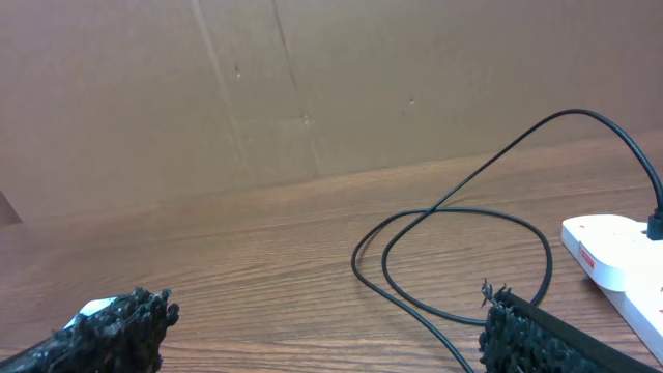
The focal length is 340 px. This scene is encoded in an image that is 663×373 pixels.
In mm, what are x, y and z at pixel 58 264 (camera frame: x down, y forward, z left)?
(140, 586, 476)

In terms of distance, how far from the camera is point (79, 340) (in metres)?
0.064

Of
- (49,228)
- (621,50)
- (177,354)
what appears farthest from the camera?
(49,228)

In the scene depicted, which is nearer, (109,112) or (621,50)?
(621,50)

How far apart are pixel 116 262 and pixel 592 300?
630 mm

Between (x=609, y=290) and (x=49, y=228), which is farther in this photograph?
(x=49, y=228)

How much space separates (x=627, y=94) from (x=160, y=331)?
2.240 feet

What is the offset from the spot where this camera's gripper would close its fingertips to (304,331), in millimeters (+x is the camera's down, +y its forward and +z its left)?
(110, 238, 24)

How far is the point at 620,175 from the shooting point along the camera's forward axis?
1.447 feet

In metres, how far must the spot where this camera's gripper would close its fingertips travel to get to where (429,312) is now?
0.256

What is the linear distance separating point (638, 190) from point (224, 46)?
2.081ft

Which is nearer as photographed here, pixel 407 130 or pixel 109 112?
pixel 407 130

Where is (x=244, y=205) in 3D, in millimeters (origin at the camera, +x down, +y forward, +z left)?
(38, 631, 157)

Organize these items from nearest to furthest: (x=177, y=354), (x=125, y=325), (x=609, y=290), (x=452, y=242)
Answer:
(x=125, y=325), (x=609, y=290), (x=177, y=354), (x=452, y=242)

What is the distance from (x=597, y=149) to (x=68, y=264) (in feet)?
2.914

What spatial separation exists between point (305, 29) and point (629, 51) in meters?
0.486

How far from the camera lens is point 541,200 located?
0.433 m

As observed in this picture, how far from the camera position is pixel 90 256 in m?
0.586

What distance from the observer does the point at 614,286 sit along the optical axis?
265mm

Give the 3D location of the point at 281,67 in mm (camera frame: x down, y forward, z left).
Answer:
(-203, 580, 82)

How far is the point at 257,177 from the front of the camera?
2.240ft

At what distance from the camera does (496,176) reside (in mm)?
513

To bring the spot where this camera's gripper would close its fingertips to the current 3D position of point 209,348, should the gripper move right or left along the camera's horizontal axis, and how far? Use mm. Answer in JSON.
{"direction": "left", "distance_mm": 121}

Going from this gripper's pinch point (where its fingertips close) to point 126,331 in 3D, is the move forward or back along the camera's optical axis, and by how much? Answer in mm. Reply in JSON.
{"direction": "back", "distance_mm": 18}

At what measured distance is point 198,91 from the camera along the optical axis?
622mm

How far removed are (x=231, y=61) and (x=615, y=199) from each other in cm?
59.8

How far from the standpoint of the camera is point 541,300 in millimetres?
299
